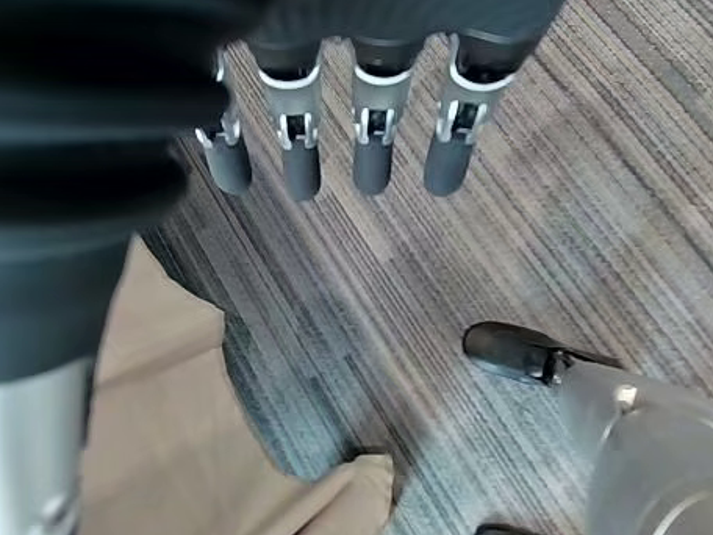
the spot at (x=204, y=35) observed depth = 6 cm
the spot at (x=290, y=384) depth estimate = 70 cm
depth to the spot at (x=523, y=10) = 9 cm
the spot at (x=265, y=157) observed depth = 72 cm
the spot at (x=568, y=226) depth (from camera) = 63 cm
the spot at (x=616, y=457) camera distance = 34 cm
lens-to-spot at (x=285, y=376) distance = 70 cm
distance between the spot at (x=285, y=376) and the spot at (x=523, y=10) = 66 cm
